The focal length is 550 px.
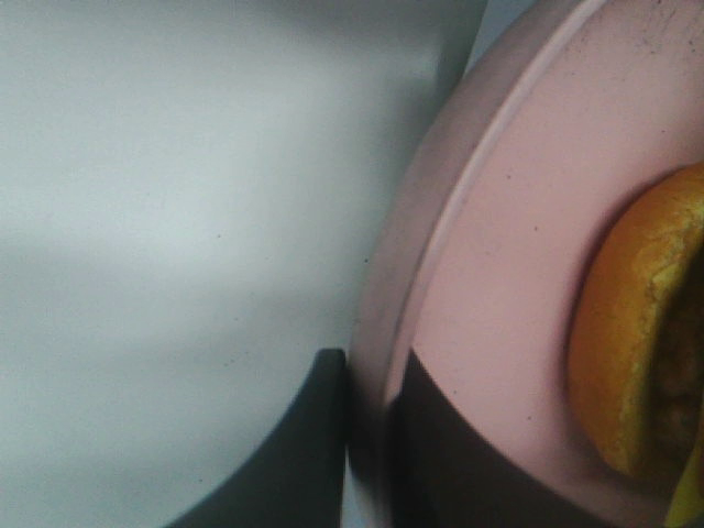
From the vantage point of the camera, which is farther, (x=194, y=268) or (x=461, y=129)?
(x=194, y=268)

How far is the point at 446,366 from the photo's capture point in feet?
0.417

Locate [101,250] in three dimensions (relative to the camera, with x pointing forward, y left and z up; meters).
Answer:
(0.174, 0.079, -0.002)

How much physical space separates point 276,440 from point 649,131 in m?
0.117

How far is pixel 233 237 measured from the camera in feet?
0.655

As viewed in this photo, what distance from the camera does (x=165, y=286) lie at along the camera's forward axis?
0.188 meters

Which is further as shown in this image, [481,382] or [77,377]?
[77,377]

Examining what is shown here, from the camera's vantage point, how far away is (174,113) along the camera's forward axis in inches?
7.10

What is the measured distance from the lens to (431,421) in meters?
0.086

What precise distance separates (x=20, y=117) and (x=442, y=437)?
145 millimetres

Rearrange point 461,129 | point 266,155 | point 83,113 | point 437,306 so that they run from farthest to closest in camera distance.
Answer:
point 266,155
point 83,113
point 437,306
point 461,129

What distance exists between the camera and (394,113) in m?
0.232

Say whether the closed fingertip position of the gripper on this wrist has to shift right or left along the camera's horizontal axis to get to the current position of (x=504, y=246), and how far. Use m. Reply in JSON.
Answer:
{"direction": "right", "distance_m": 0.036}

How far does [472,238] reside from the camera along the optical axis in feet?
0.403

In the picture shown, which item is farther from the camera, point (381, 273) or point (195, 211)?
point (195, 211)

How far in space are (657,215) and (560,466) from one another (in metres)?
0.072

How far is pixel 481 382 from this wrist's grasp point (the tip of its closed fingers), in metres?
0.035

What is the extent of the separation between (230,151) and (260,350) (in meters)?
0.077

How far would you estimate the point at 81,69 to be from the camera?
0.163 meters

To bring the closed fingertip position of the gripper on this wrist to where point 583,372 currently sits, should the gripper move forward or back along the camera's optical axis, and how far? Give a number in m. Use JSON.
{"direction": "forward", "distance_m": 0.025}

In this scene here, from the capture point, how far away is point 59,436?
0.175m

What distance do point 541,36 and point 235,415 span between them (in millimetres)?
177

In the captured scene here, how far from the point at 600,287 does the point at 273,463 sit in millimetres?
105

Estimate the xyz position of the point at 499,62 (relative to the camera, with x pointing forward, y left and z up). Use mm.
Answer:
(89, -24, 29)

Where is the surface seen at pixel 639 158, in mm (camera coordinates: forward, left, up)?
(140, -73, 21)

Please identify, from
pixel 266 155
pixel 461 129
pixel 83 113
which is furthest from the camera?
pixel 266 155

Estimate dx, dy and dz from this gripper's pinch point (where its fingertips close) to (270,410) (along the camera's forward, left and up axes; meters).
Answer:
(0.100, 0.033, -0.036)
